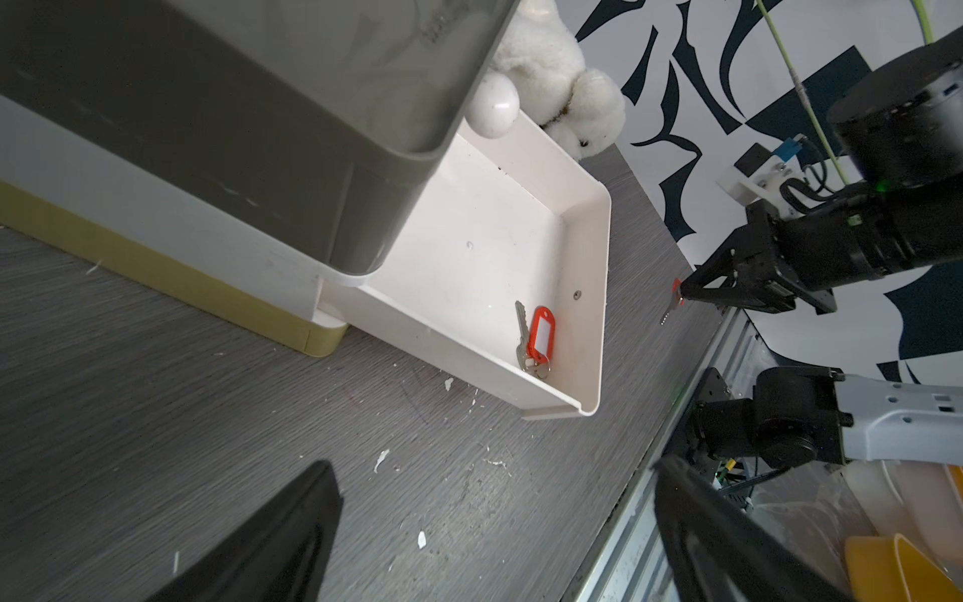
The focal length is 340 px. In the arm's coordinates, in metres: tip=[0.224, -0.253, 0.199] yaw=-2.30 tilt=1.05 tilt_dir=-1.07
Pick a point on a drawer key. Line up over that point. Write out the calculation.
Drawer key: pixel (537, 339)
Spot straight below the gripper: (358, 480)
Offset right in the image: about 0.108 m
Offset up in the image: about 0.094 m
Image right, in the arm's axes = (cos(yaw), sin(yaw)) = (cos(-2.30), sin(-2.30)) = (-0.666, -0.746)
Image up, in the arm's axes = (-sin(yaw), cos(yaw)) = (0.746, -0.666)
Move = offset right * image right + offset up * image up = 0.108 * (-0.666, -0.746) + 0.094 * (0.746, -0.666) = (-0.002, -0.143) m
Goal = tip + move = (0.224, -0.253) + (-0.002, -0.143) = (0.222, -0.396) m
Length of the move = sqrt((-0.002)^2 + (-0.143)^2) = 0.143 m
Lined up before moving (within 0.02 m)? 0.143 >= 0.02, so no
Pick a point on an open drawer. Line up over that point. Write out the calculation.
Open drawer: pixel (602, 251)
Spot straight below the gripper: (358, 480)
Offset right in the image: about 0.149 m
Offset up in the image: about 0.163 m
Image right, in the arm's axes = (cos(yaw), sin(yaw)) = (cos(-2.30), sin(-2.30)) = (-0.666, -0.746)
Image up, in the arm's axes = (-sin(yaw), cos(yaw)) = (0.746, -0.666)
Move = offset right * image right + offset up * image up = 0.149 * (-0.666, -0.746) + 0.163 * (0.746, -0.666) = (0.022, -0.220) m
Goal = tip + move = (0.224, -0.253) + (0.022, -0.220) = (0.246, -0.473) m
Length of the move = sqrt(0.022^2 + (-0.220)^2) = 0.221 m
Lined up before moving (within 0.02 m)? 0.221 >= 0.02, so no
